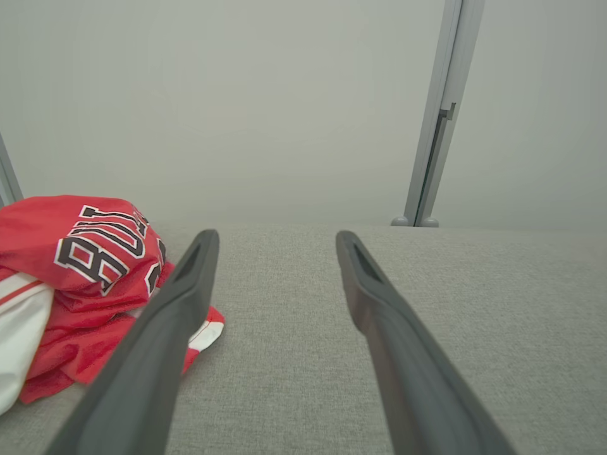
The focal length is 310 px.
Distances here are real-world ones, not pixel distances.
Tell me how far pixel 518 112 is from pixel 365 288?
2.423 feet

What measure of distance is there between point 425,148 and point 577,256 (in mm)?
363

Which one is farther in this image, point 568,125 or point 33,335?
point 568,125

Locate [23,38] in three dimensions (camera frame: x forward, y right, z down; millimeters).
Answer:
(565, -574, -388)

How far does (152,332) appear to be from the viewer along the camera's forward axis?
0.066 m

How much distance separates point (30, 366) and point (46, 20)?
704 millimetres

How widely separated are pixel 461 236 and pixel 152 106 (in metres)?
0.637

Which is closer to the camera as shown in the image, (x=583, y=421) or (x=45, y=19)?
(x=583, y=421)

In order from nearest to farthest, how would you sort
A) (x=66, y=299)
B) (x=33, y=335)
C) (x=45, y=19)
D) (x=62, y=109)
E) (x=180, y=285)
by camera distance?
(x=180, y=285) → (x=33, y=335) → (x=66, y=299) → (x=45, y=19) → (x=62, y=109)

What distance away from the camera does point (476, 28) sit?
56.5 centimetres

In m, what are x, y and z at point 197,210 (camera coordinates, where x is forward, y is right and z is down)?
(0.751, -0.262, -0.043)

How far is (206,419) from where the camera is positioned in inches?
7.74

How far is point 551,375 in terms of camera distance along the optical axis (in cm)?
23.3

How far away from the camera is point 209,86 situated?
61.5 centimetres

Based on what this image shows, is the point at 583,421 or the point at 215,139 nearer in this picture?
the point at 583,421

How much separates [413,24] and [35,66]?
0.771 meters

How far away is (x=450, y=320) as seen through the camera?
0.914 ft

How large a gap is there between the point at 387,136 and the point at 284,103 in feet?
0.754

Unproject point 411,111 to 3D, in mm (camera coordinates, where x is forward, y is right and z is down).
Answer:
(638, 222, -239)

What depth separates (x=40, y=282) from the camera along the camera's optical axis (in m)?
0.202

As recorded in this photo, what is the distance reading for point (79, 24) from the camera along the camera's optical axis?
557 mm

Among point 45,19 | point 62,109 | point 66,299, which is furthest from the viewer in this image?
point 62,109

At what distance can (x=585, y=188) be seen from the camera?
2.326 feet
